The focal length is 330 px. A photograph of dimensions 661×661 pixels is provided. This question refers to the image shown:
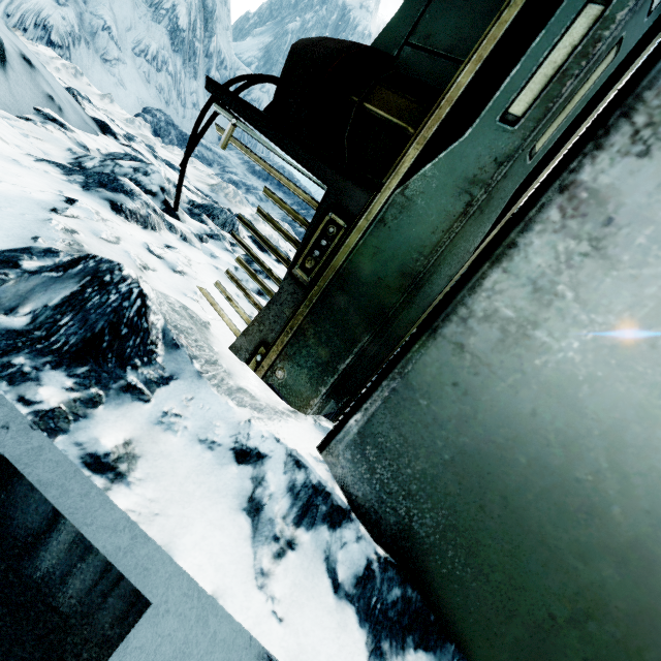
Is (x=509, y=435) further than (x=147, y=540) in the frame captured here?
No

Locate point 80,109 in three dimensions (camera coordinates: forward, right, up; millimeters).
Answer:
(3527, -2673, 2353)

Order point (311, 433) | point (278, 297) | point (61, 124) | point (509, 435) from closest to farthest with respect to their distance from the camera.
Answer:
point (509, 435)
point (311, 433)
point (278, 297)
point (61, 124)

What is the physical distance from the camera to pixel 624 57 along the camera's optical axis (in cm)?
77

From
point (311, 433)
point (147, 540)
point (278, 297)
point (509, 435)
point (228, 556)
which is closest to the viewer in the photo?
point (228, 556)

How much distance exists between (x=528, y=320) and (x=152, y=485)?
74 centimetres

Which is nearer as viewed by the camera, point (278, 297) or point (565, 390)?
point (565, 390)

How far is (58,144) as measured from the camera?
213cm

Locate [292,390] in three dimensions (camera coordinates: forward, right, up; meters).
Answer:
(1.01, -0.12, -0.18)

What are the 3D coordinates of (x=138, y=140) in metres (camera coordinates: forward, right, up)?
(6.46, -3.75, 3.70)

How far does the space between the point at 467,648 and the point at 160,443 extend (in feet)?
2.36

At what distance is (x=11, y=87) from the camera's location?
7.47 feet

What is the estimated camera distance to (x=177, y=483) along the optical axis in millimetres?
604

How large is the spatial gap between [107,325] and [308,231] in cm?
59

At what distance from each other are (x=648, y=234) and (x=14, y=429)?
1549 millimetres

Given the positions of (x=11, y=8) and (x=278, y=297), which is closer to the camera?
(x=278, y=297)

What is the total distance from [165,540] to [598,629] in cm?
72

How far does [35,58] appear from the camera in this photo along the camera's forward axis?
312cm

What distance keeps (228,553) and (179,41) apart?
26121 mm

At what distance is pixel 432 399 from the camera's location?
2.31 ft

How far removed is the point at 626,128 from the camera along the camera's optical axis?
56 cm

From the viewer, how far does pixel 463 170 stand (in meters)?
0.78

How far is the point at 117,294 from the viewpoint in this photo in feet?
2.29
